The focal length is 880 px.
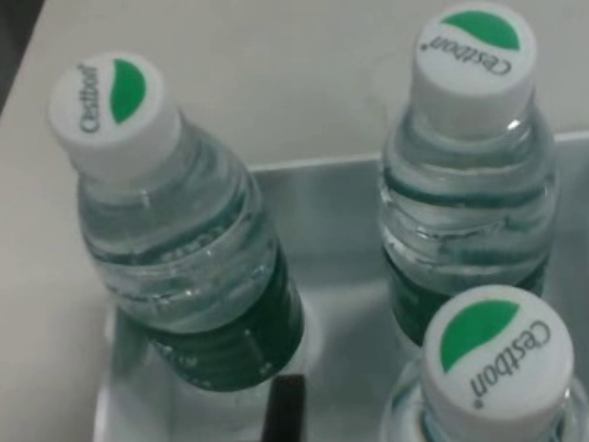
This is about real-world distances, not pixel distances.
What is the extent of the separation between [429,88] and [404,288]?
0.100 m

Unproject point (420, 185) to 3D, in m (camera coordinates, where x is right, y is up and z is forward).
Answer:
(0.037, 0.010, 0.260)

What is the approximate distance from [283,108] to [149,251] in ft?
0.704

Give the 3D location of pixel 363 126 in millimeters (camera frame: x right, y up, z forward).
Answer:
(36, 49, 453)

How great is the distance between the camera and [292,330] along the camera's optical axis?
348mm

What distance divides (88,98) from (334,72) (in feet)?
0.835

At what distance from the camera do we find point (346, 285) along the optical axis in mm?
405

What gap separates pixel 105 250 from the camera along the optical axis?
271 millimetres

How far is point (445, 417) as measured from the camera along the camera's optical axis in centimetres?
18.6

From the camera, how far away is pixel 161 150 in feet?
0.791

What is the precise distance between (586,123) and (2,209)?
0.298 metres

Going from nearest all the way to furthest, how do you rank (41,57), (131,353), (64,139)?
(64,139) < (131,353) < (41,57)

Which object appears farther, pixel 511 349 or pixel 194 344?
pixel 194 344

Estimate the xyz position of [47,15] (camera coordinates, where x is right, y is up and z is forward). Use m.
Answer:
(-0.143, 0.119, 0.530)

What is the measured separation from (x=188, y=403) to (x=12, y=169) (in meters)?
0.171

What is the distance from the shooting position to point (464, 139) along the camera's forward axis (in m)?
0.238

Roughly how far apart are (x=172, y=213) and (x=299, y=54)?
0.244 m

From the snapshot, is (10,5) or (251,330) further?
(10,5)

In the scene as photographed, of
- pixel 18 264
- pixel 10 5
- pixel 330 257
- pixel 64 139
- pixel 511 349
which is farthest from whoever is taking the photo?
pixel 10 5

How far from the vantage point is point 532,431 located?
0.183 metres

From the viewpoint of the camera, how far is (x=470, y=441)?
0.187m

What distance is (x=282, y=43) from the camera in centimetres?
49.0

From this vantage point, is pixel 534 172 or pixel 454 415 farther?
pixel 534 172
